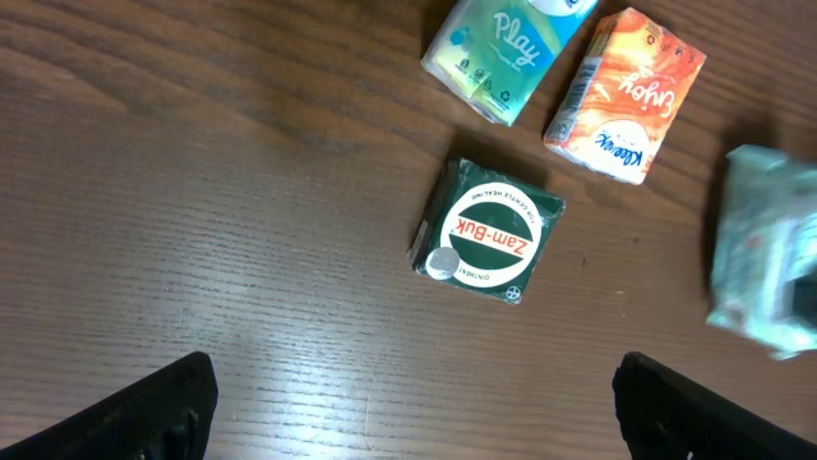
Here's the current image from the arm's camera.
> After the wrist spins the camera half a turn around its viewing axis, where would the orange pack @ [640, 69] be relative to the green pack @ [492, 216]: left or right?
left
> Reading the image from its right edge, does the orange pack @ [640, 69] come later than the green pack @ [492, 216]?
no
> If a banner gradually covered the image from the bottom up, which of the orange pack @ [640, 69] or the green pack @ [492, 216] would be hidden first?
the green pack
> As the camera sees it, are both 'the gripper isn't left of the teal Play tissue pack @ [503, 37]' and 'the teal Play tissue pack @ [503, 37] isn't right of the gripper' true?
no
